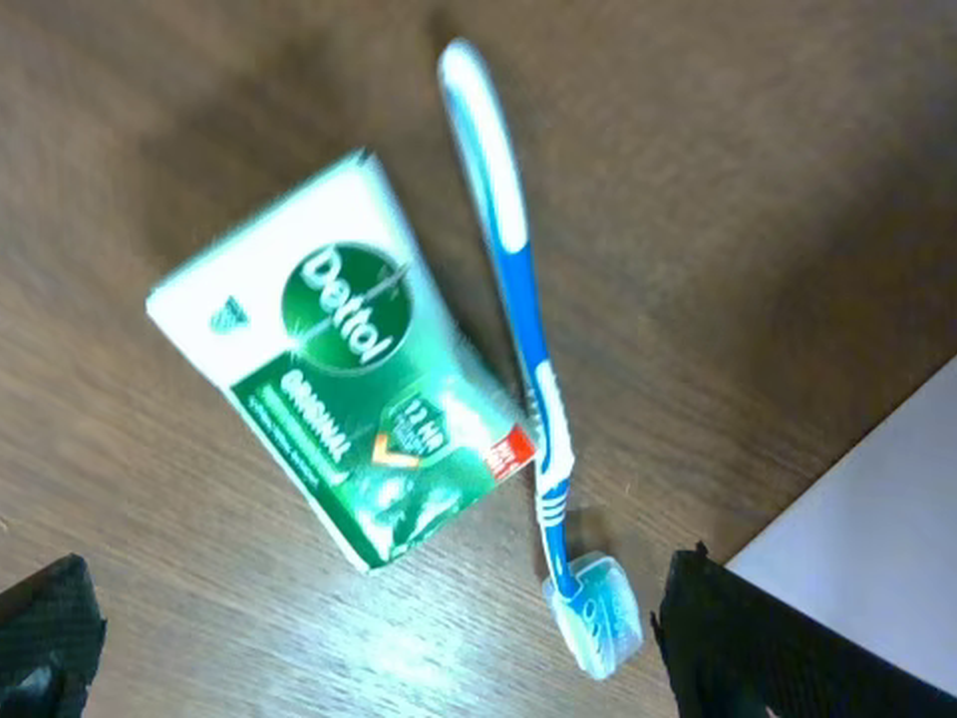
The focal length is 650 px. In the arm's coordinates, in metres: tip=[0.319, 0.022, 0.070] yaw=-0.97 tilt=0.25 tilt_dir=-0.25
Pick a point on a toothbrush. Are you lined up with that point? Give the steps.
Toothbrush: pixel (585, 589)
Spot straight below the gripper: (336, 444)
Error right in the picture ≈ 0.079 m
Error up in the picture ≈ -0.065 m
Picture right, in the arm's axes = (cos(yaw), sin(yaw)) = (cos(-0.97), sin(-0.97)) = (0.565, -0.825)
Picture up, in the arm's axes = (-sin(yaw), cos(yaw)) = (0.825, 0.565)
Move = error right * picture right + error up * picture up = 0.079 * (0.565, -0.825) + (-0.065) * (0.825, 0.565) = (-0.009, -0.102) m
New position = tip + move = (0.319, 0.022) + (-0.009, -0.102) = (0.310, -0.080) m
Distance to move = sqrt((-0.009)^2 + (-0.102)^2) = 0.102 m
Lined up (within 0.02 m)? 0.102 >= 0.02, so no
